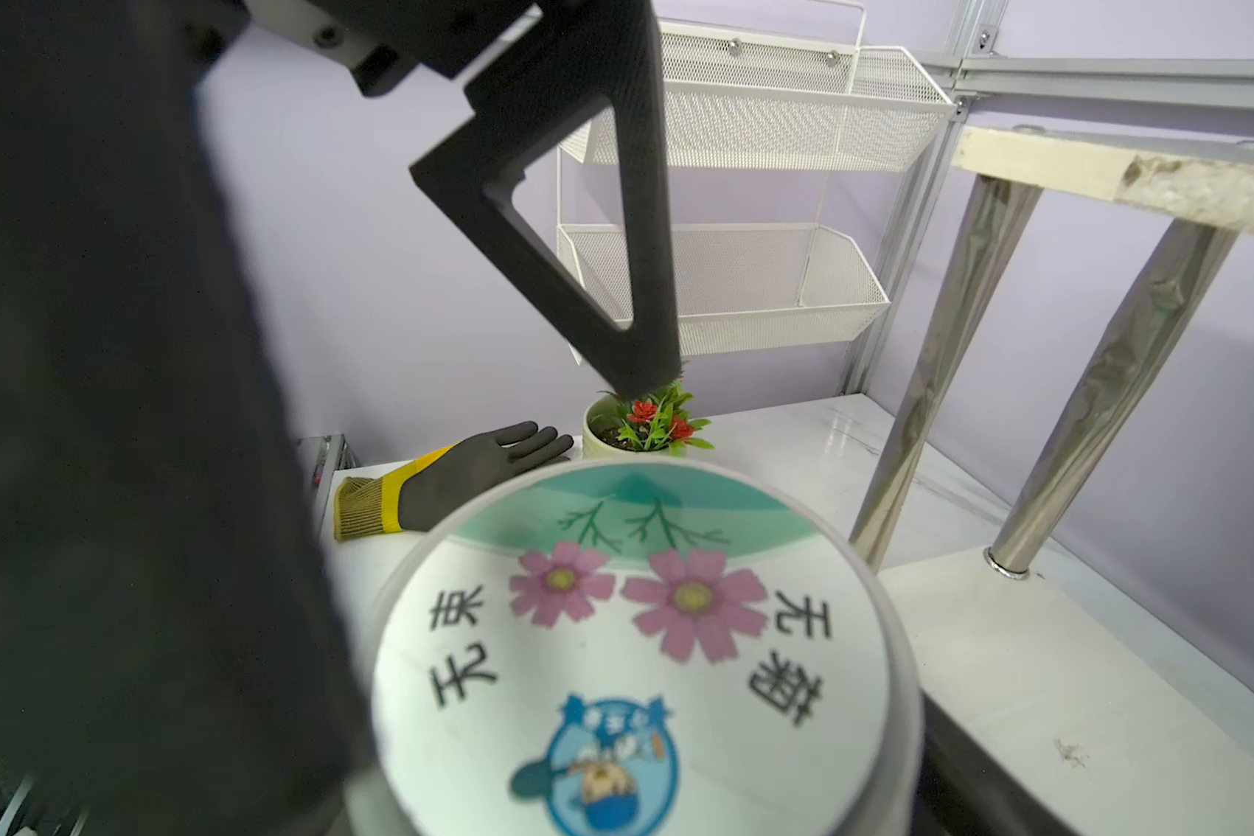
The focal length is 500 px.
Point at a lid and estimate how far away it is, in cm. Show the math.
Location: (630, 660)
Endpoints: (374, 654), (887, 654)
Span in the image = 887 − 374 = 513 px
Physical span ≈ 7.0 cm
Depth = focal length × physical span / span in the image = 500 × 7.0 / 513 = 6.8 cm
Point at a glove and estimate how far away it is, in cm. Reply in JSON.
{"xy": [405, 500], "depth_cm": 47.6}
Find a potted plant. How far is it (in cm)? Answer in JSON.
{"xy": [650, 423], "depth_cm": 42.6}
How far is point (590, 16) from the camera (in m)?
0.104
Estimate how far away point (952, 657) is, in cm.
32.5
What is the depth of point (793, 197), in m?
0.593
